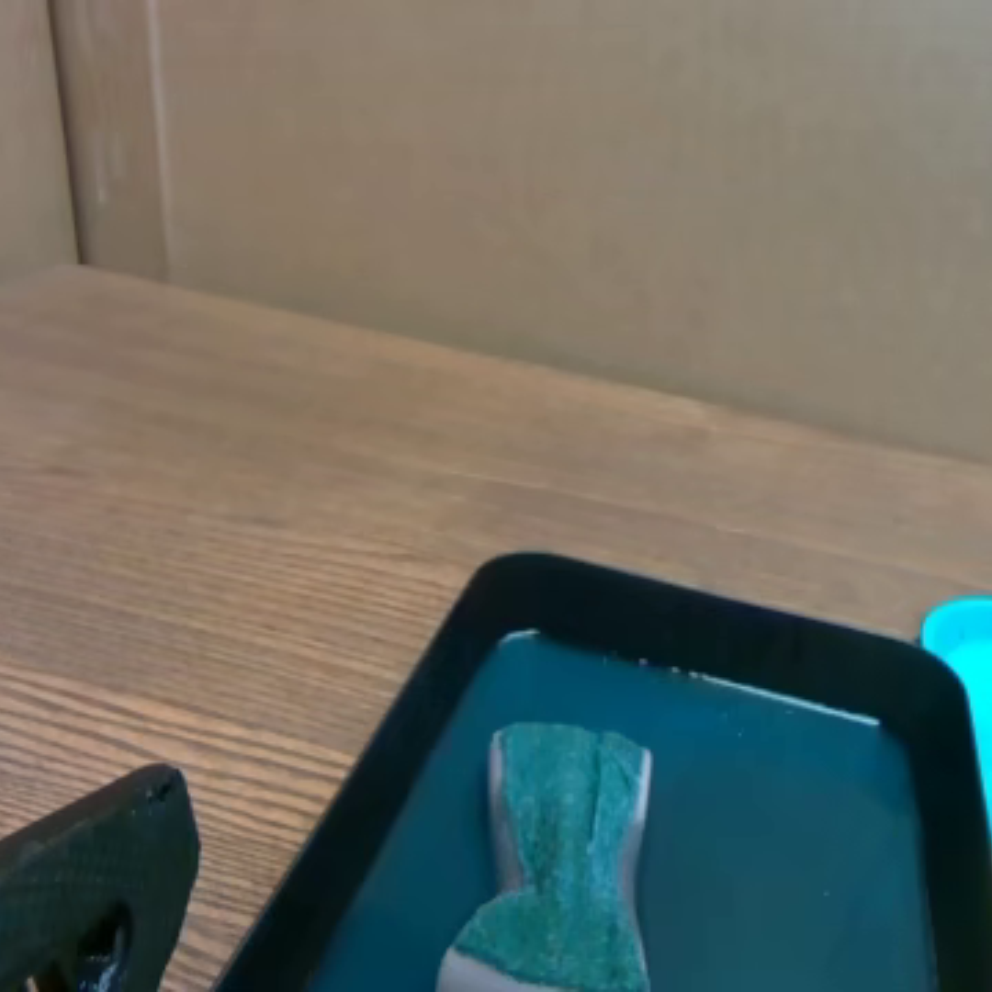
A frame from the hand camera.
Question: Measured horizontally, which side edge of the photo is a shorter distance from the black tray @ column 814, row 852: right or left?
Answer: right

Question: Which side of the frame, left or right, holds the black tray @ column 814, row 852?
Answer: right

